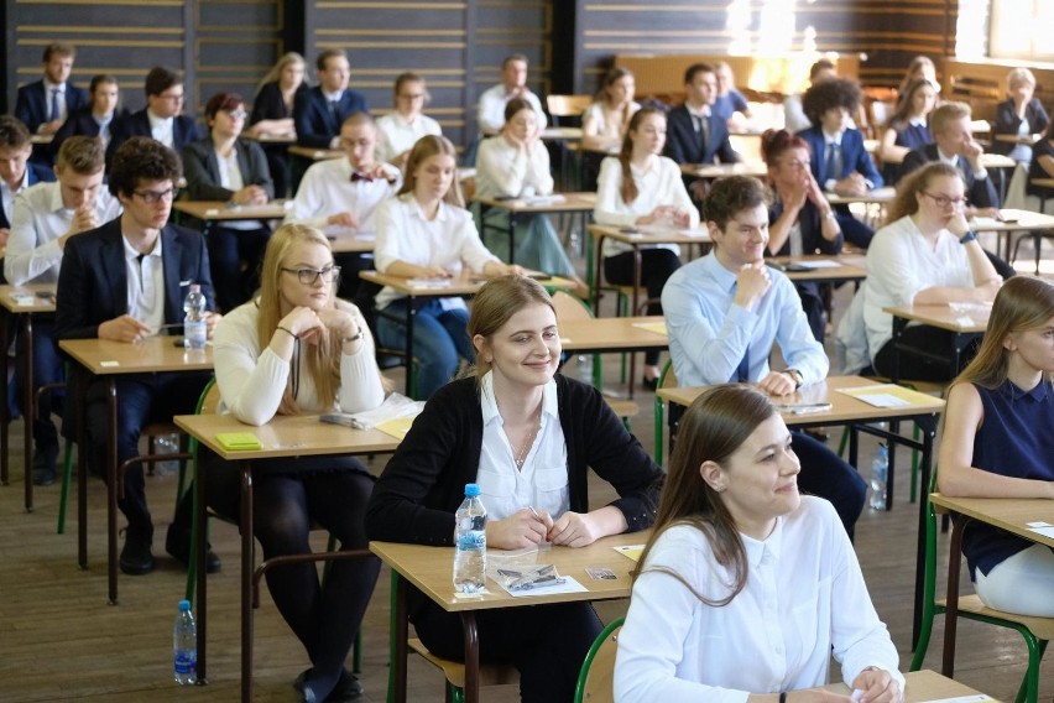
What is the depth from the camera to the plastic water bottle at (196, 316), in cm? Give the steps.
Opposite edges: (195, 282), (195, 349)
Real size across the view: about 21.5 cm
Size in pixels = 349 - 282 = 67 px
Focal length: about 1590 px
Depth = focal length * real size / size in pixels = 1590 * 21.5 / 67 = 510.2 cm
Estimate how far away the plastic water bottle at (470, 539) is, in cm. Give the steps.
Opposite edges: (472, 483), (468, 596)
Real size across the view: about 22.1 cm
Size in pixels = sqrt((472 - 468)^2 + (596 - 483)^2) = 113 px
Depth = focal length * real size / size in pixels = 1590 * 22.1 / 113 = 311.0 cm
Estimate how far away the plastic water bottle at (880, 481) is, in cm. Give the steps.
Opposite edges: (880, 444), (877, 511)
Real size across the view: about 26.1 cm
Size in pixels = sqrt((880 - 877)^2 + (511 - 444)^2) = 67 px
Depth = focal length * real size / size in pixels = 1590 * 26.1 / 67 = 619.4 cm
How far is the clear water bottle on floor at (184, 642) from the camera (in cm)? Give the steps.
Opposite edges: (184, 599), (184, 685)
Real size across the view: about 23.4 cm
Size in pixels = 685 - 599 = 86 px
Depth = focal length * real size / size in pixels = 1590 * 23.4 / 86 = 432.6 cm
